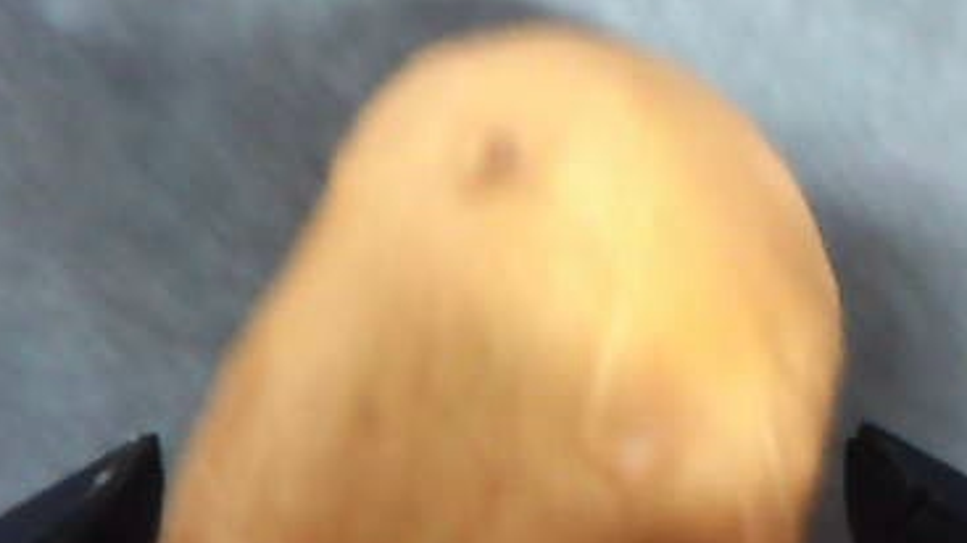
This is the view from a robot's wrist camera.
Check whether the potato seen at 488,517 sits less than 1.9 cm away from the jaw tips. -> Nope
